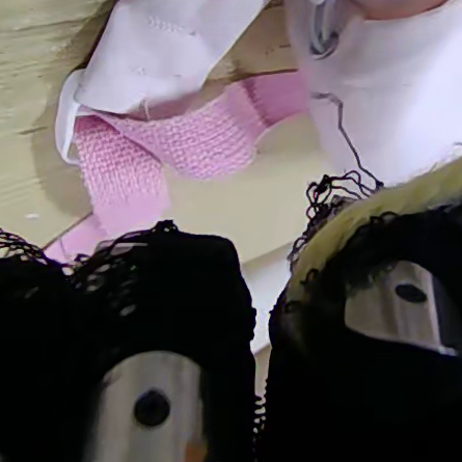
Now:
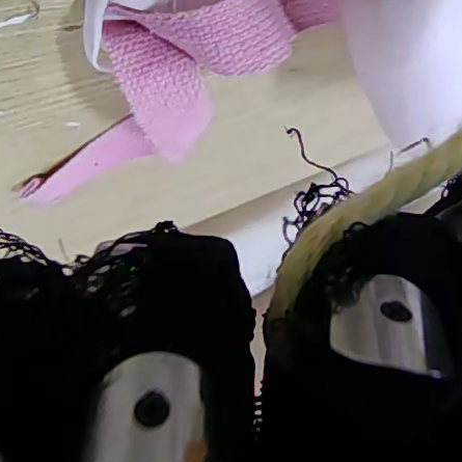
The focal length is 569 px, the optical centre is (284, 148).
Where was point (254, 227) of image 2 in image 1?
hidden
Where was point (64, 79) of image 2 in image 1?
[21, 177]
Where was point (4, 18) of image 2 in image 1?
out of view
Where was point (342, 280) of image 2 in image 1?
on the gripper
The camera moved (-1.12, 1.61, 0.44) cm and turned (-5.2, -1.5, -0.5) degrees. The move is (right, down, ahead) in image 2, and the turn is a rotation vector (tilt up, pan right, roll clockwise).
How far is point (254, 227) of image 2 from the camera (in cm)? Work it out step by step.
In image 1: hidden, so can't triangulate
Depth ≈ 48.1 cm
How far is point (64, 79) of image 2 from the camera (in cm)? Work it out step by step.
In image 1: (21, 177)
Lens distortion: small
Without the rotation = (21, 177) rotated by (5.2, 1.5, 0.5) degrees = (39, 123)
Shift in y = 123 − 79 = 44 px
Pixels from centre = 123 − 148 = -25 px
Depth = (focal length × move down − pixels from centre × move ahead) ÷ shift = (569 × 1.61 − (-25) × 0.44) ÷ 44 = (916.09 − (-11)) ÷ 44 = 927.09 ÷ 44 = 21.1 cm
